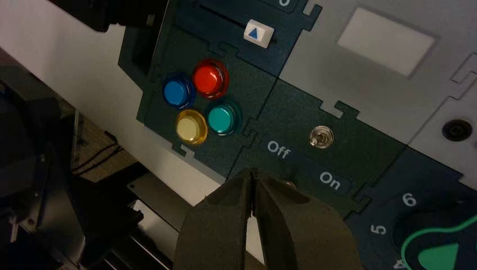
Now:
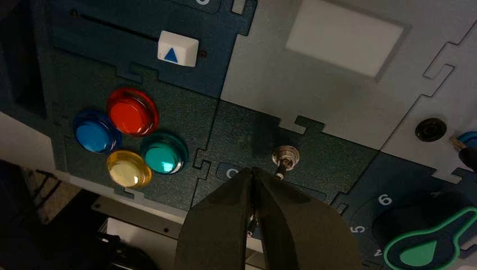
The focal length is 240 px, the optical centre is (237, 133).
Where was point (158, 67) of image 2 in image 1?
[239, 46]
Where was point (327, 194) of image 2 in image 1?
[353, 183]
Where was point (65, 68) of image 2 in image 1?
[175, 40]
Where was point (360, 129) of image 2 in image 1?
[391, 121]
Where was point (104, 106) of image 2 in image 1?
[192, 70]
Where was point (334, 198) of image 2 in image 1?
[359, 189]
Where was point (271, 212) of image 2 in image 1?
on the gripper
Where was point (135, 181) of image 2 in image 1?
[193, 138]
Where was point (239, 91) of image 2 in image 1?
[294, 73]
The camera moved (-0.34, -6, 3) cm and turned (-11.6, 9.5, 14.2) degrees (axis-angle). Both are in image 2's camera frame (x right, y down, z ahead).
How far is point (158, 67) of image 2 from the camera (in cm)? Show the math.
In image 1: (239, 46)
Lens distortion: small
Corrected for the turn = (239, 46) rotated by (11.6, -9.5, -14.2) degrees = (166, -9)
Disparity in y = -9 - 67 = -76 px
Pixels from centre = -9 - 133 = -142 px
Depth = (focal length * move down - pixels from centre * move ahead) / disparity = (240 * (-6) - (-142) * 3) / (-76) = (-1440 - (-426)) / (-76) = -1014 / (-76) = 13.3 cm
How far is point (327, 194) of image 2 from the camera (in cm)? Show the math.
In image 1: (353, 183)
Lens distortion: small
Corrected for the turn = (353, 183) rotated by (11.6, -9.5, -14.2) degrees = (309, 110)
Disparity in y = 110 - 194 = -84 px
Pixels from centre = 110 - 133 = -23 px
Depth = (focal length * move down - pixels from centre * move ahead) / disparity = (240 * (-6) - (-23) * 3) / (-84) = (-1440 - (-69)) / (-84) = -1371 / (-84) = 16.3 cm
